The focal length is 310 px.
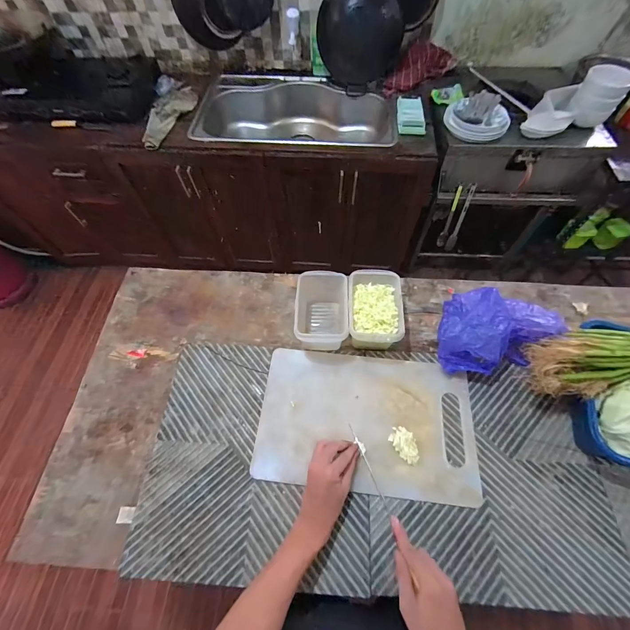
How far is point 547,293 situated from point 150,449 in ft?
3.00

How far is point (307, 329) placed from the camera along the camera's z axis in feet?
2.29

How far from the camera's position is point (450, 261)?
1850 mm

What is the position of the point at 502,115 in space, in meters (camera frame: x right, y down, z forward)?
(0.671, -0.715, 1.099)

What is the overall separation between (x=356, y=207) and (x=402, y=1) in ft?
2.46

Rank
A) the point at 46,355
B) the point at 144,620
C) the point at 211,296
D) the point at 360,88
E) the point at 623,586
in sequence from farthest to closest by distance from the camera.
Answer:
1. the point at 46,355
2. the point at 360,88
3. the point at 144,620
4. the point at 211,296
5. the point at 623,586

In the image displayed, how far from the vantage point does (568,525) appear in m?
0.50

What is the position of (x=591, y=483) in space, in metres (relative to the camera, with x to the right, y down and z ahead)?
(0.475, 0.289, 0.528)

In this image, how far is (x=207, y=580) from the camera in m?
0.48

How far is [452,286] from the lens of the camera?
730 millimetres

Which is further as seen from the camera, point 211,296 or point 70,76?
point 70,76

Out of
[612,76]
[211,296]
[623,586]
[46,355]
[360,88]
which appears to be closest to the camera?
[623,586]

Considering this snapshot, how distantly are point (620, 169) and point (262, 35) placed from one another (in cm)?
151.7

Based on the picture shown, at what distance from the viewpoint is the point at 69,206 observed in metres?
1.59

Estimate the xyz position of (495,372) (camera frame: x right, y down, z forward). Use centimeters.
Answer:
(36.7, 11.8, 62.5)

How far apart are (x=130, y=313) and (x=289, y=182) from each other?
39.60 inches

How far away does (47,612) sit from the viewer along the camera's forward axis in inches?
43.11

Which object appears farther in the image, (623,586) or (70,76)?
(70,76)

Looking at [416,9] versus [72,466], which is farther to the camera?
[416,9]

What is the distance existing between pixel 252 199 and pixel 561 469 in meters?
1.49

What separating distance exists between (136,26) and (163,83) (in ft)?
0.83

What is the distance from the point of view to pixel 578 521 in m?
0.50

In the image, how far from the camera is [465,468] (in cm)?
53.8
